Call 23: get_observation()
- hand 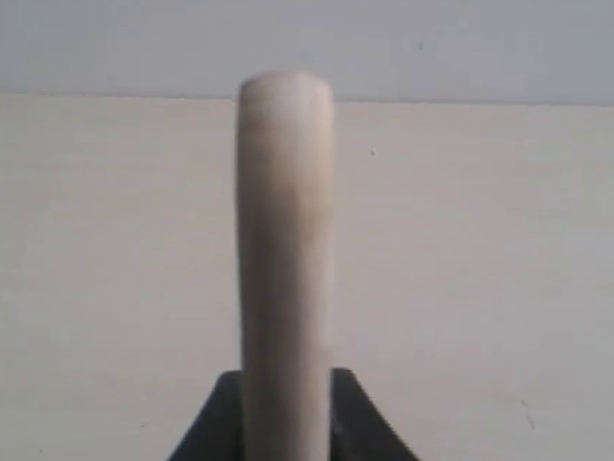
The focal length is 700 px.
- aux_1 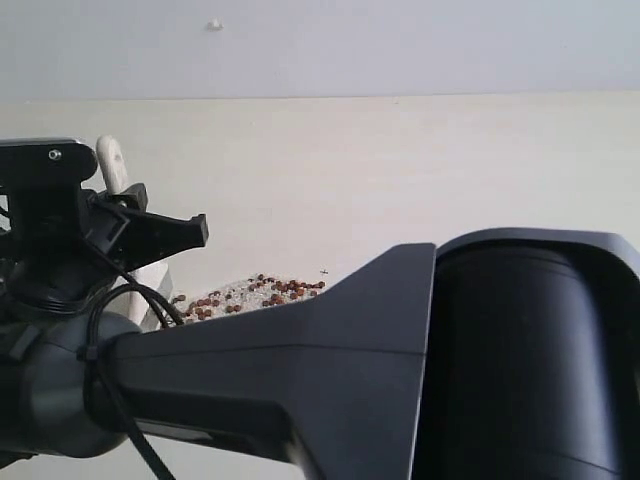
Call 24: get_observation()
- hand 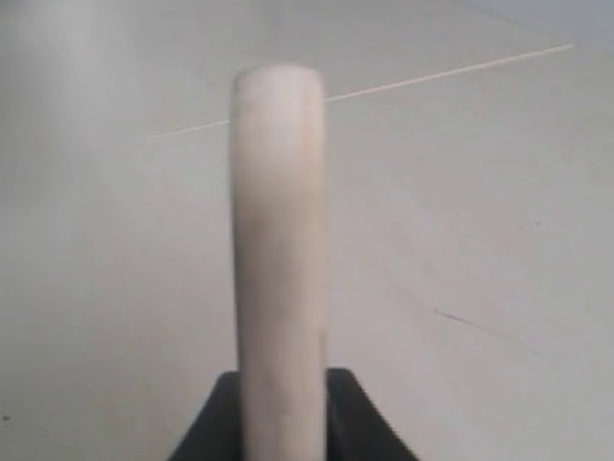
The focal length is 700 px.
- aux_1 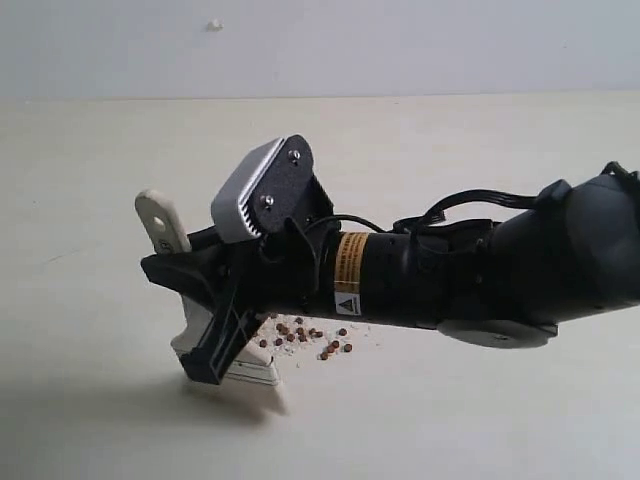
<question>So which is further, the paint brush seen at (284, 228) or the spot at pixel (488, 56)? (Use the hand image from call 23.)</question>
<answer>the spot at pixel (488, 56)</answer>
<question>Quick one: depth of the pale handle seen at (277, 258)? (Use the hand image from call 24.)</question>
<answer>~3.1 inches</answer>
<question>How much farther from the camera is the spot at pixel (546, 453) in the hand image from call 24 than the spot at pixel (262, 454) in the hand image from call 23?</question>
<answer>9.3 inches</answer>
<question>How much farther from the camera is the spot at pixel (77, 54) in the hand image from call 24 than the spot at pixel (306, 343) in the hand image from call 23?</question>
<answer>33.0 inches</answer>
